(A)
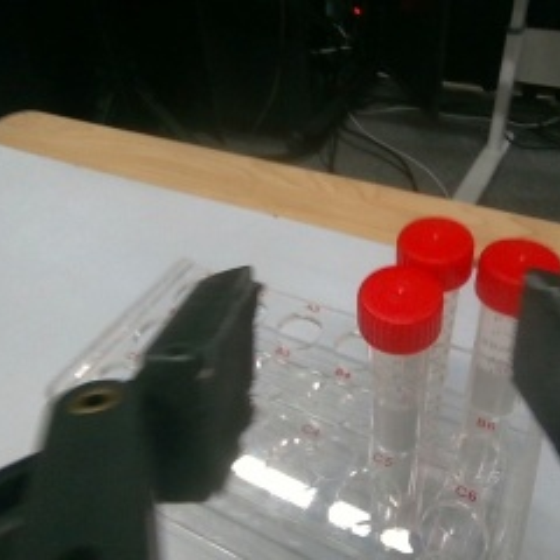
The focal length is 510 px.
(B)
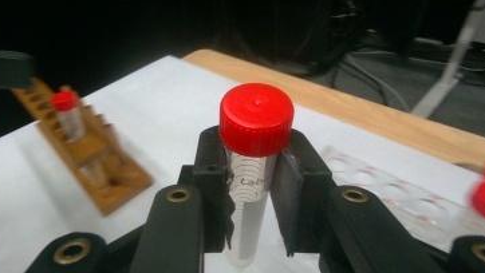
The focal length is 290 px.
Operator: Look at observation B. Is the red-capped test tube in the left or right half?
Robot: left
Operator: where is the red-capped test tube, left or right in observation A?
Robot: right
